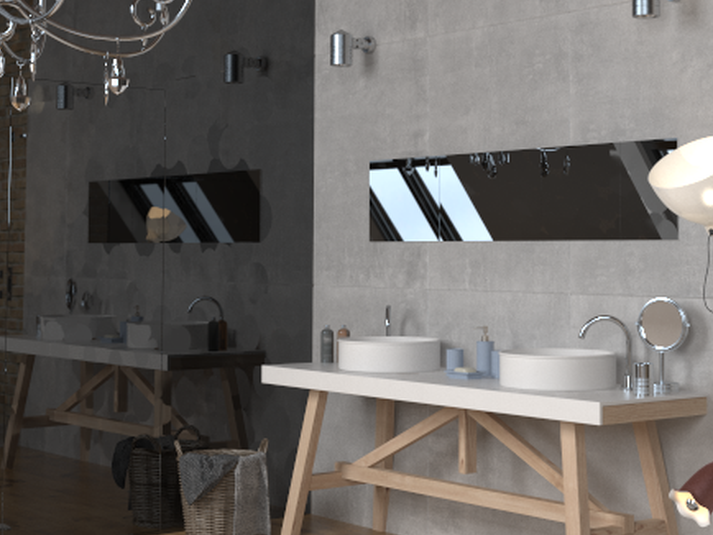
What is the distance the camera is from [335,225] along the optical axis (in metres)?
7.00

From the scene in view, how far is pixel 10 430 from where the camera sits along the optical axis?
6.21 metres

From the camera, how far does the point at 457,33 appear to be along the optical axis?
6304 millimetres

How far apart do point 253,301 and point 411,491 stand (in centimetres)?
133

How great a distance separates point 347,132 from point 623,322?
6.59 feet

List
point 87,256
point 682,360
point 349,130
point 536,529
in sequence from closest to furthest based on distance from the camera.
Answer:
point 682,360
point 536,529
point 87,256
point 349,130

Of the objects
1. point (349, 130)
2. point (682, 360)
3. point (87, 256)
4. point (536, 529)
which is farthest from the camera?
point (349, 130)

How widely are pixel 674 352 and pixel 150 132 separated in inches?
102

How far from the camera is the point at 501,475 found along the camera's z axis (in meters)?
6.10

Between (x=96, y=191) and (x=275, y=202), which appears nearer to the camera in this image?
(x=96, y=191)

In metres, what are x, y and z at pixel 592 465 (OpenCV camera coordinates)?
(0.92, 0.76, 5.70)

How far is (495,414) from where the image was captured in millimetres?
6130

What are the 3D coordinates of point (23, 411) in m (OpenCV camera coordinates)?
(-1.40, 0.60, 6.24)

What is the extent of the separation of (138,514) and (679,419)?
99.7 inches

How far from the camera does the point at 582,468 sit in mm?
5123

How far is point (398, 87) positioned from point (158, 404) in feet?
5.89

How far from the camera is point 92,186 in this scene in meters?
6.42

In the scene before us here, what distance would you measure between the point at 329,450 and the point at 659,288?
221cm

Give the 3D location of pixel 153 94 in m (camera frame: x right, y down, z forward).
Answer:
(-0.92, -0.79, 6.60)

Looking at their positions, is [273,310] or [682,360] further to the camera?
[273,310]

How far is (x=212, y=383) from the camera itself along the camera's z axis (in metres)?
6.81

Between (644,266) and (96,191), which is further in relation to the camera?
(96,191)

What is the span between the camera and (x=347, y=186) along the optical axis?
693cm
